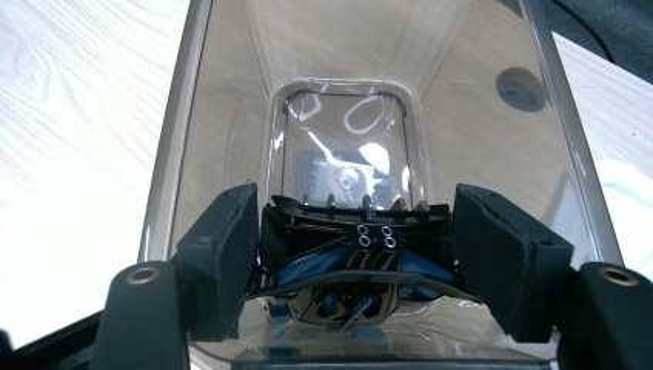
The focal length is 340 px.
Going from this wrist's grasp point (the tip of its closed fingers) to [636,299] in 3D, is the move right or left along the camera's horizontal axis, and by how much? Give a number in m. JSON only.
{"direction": "right", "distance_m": 0.044}

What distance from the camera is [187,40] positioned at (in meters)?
0.149

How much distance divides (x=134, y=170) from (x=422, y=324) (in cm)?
24.2

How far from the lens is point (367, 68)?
306mm

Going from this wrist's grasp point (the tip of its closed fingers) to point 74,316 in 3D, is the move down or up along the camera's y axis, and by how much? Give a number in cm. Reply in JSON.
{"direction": "down", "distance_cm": 8.1}

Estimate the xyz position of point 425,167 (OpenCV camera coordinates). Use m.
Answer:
(0.082, -0.014, 0.276)

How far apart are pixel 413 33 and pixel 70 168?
319 mm

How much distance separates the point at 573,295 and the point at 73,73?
373 millimetres

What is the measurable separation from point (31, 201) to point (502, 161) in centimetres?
36.9

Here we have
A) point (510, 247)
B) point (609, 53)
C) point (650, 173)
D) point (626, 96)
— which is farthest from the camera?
point (609, 53)

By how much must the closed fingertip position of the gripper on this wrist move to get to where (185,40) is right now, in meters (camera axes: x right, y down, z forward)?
(-0.072, -0.071, 0.037)

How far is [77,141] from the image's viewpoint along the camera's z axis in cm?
26.8

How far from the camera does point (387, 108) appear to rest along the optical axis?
0.966 feet

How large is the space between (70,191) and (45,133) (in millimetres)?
61

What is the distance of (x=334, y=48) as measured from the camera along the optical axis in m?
0.309

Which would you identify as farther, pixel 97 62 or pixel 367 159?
pixel 97 62

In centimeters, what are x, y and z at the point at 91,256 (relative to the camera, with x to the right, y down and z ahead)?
(-16.6, 5.1, 23.5)

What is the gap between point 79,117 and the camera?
0.276m

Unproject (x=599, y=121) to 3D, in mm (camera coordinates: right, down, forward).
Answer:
(241, -56, 292)

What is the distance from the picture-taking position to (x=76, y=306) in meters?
0.223

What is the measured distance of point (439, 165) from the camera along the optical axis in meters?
0.276

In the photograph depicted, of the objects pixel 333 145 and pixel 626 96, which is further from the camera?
pixel 626 96

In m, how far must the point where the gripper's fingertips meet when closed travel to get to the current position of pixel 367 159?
0.166

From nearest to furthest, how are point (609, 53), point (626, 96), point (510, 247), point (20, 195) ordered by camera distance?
point (510, 247) → point (20, 195) → point (626, 96) → point (609, 53)

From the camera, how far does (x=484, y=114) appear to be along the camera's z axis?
0.954ft

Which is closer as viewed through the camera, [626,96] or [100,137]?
[100,137]
